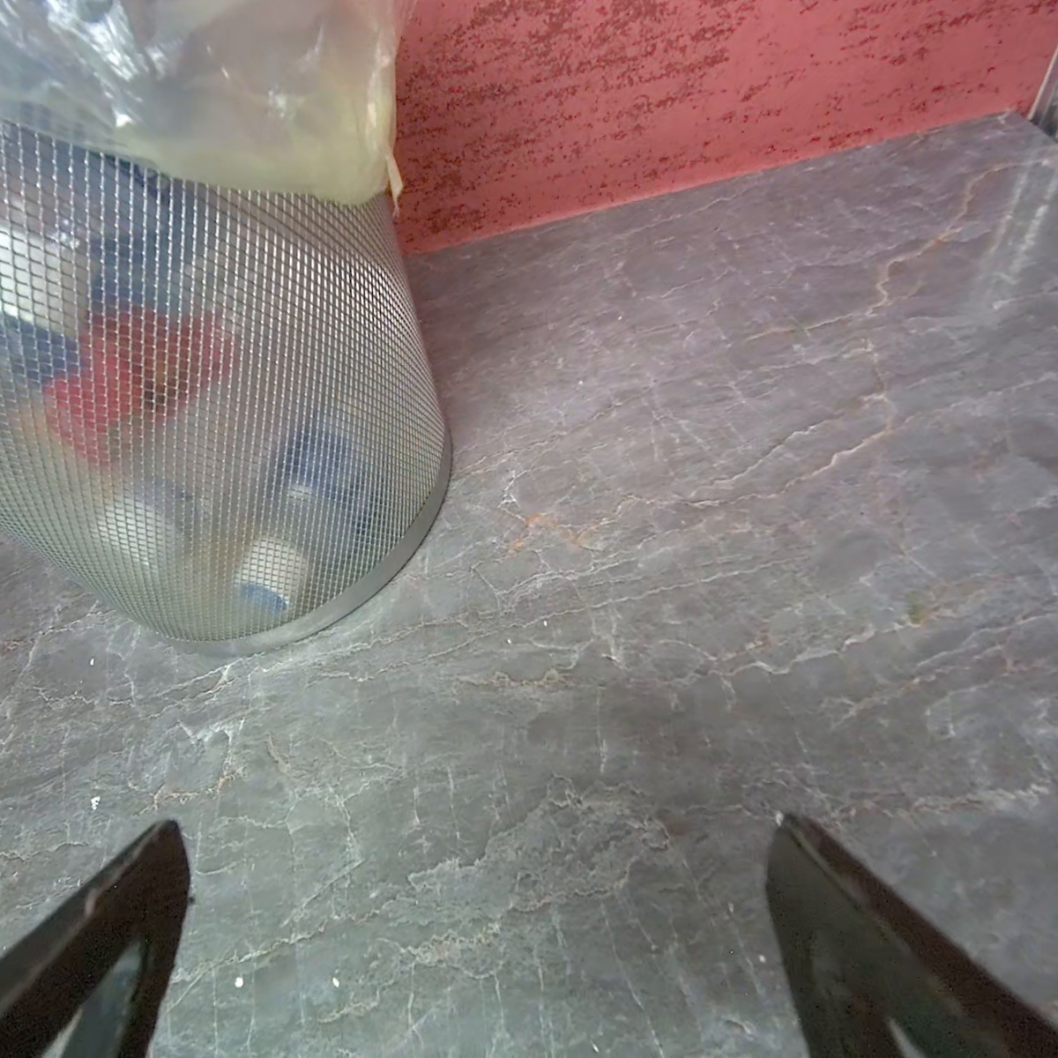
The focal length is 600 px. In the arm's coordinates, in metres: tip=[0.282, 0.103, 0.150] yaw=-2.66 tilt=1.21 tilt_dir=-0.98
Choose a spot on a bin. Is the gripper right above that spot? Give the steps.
Bin: pixel (130, 350)
Going straight down, the gripper lands at: (584, 968)
Error right in the picture: about -0.101 m
Error up in the picture: about 0.135 m
Picture right, in the arm's axes = (cos(yaw), sin(yaw)) = (cos(-2.66), sin(-2.66)) = (-0.886, -0.463)
Picture up, in the arm's axes = (-sin(yaw), cos(yaw)) = (0.463, -0.886)
Move = error right * picture right + error up * picture up = -0.101 * (-0.886, -0.463) + 0.135 * (0.463, -0.886) = (0.152, -0.073) m
Goal = tip + move = (0.282, 0.103) + (0.152, -0.073) = (0.434, 0.030) m
Length of the move = sqrt(0.152^2 + (-0.073)^2) = 0.169 m
Lined up (within 0.02 m)? 0.169 >= 0.02, so no
